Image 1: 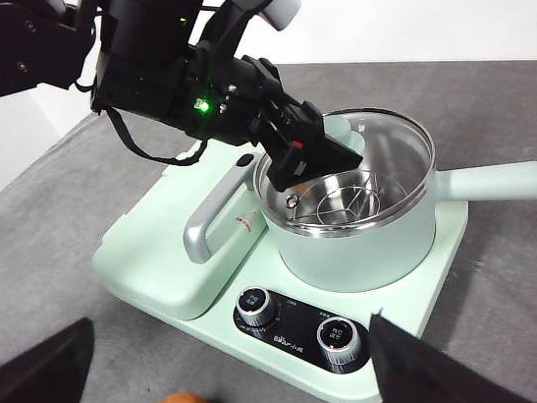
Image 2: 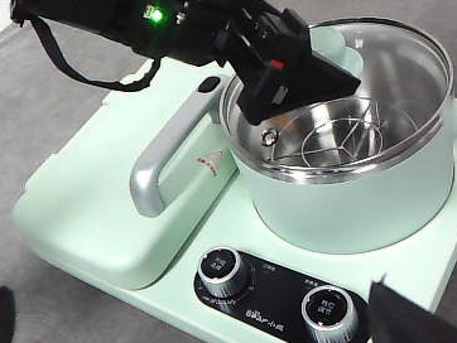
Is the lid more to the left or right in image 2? right
